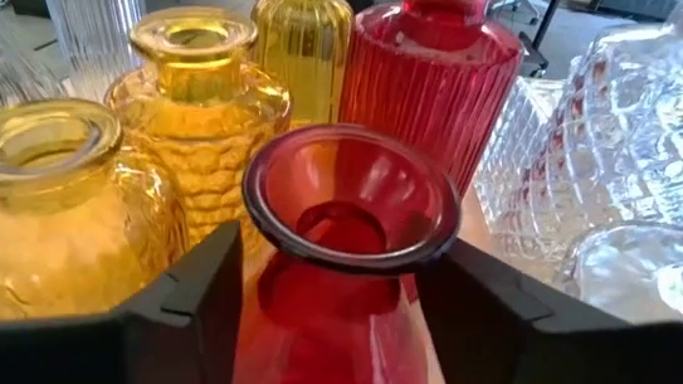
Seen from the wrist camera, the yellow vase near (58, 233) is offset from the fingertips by 7 centimeters to the left.
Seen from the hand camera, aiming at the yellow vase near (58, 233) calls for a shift up.
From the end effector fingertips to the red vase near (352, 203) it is 2 centimeters.
